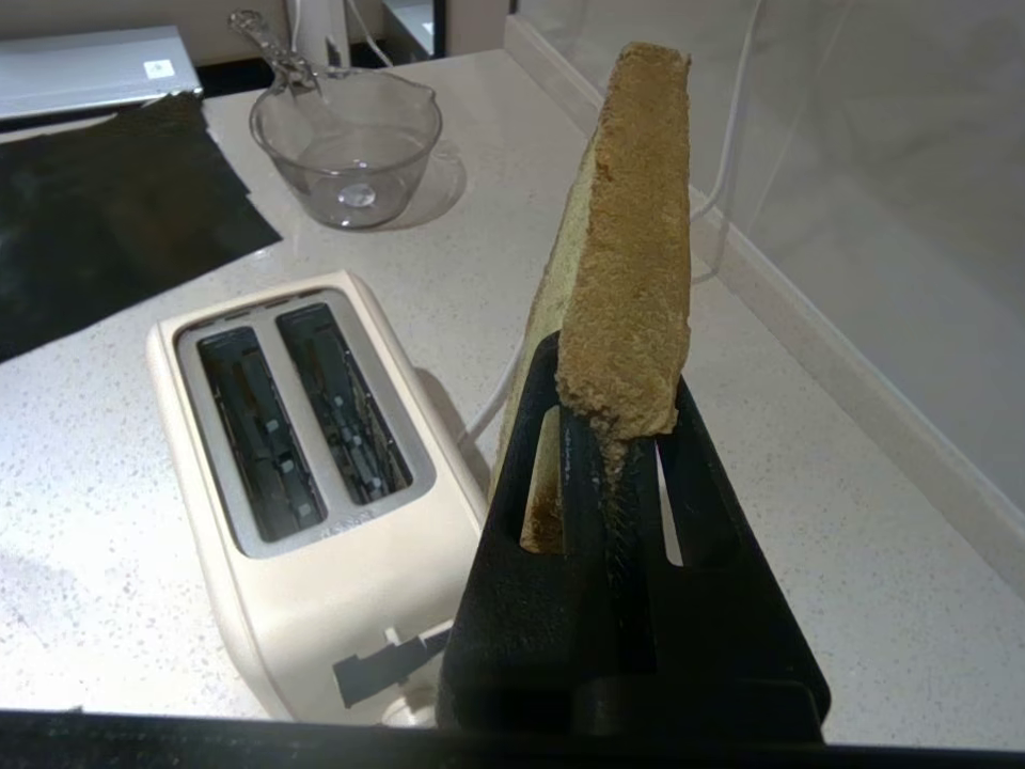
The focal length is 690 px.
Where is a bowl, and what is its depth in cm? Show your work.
Location: (346, 135)
Edges: (345, 69), (345, 229)
Apparent size = 229 - 69 = 160 px
Physical size ≈ 16.0 cm
Depth = focal length · physical size / apparent size = 690 · 16.0 / 160 = 69.0 cm
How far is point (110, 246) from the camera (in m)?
0.615
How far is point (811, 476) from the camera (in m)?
0.553
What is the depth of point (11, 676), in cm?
40.2
